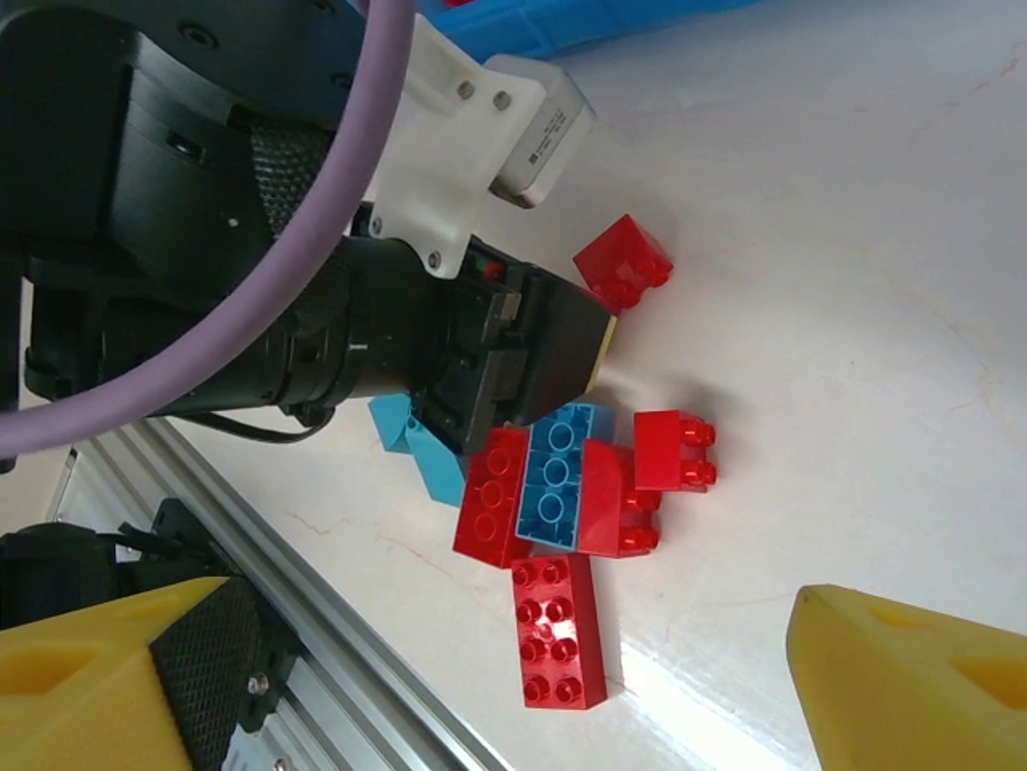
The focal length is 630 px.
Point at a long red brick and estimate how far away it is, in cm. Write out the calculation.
Pixel: (559, 628)
Edge pixels: (552, 556), (566, 709)
Apparent size = √((566 - 552)² + (709 - 556)²) = 154 px
True size ≈ 6.2 cm
Depth = focal length · true size / apparent size = 630 · 6.2 / 154 = 25.4 cm
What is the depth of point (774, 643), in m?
0.240
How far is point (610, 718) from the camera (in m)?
0.272
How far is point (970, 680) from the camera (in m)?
0.068
